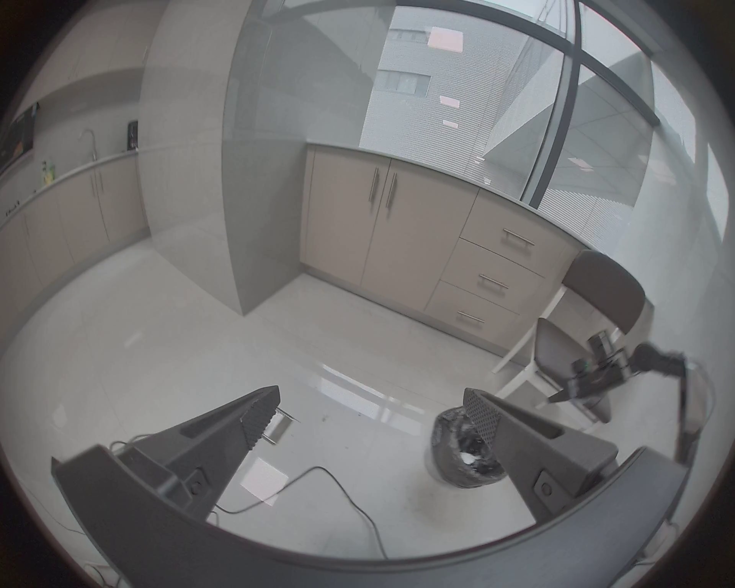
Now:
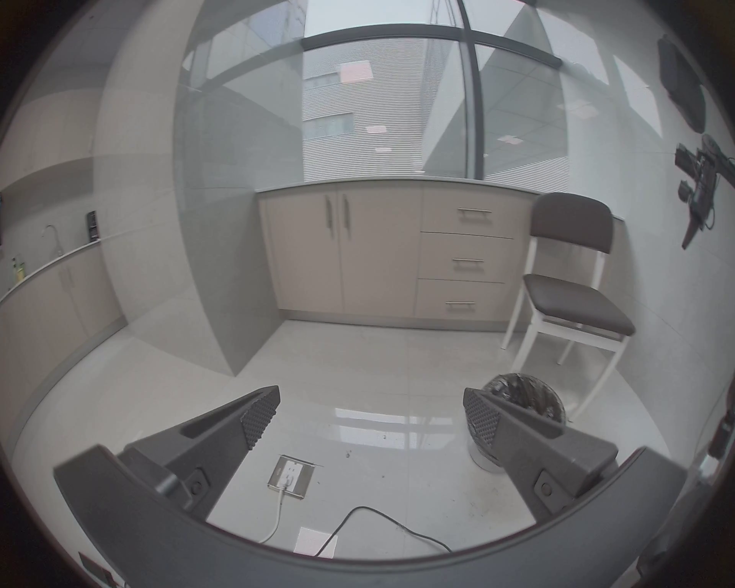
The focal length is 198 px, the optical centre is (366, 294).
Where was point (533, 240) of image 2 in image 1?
[562, 289]
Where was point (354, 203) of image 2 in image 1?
[403, 185]
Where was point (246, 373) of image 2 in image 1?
[254, 316]
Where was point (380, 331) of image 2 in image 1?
[387, 313]
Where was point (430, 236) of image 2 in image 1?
[467, 244]
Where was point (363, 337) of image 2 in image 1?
[370, 313]
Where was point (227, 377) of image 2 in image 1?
[236, 314]
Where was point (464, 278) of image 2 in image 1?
[483, 295]
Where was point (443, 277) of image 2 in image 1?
[464, 287]
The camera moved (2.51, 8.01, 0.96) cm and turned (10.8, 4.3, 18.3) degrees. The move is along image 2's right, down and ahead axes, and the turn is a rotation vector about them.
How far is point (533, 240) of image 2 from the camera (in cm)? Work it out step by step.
Same point in image 1: (562, 289)
Lens distortion: too large to triangulate
Depth by eye ≈ 67.1 cm
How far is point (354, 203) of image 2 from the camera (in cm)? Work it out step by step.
Same point in image 1: (403, 185)
Lens distortion: too large to triangulate
Depth by eye ≈ 82.3 cm
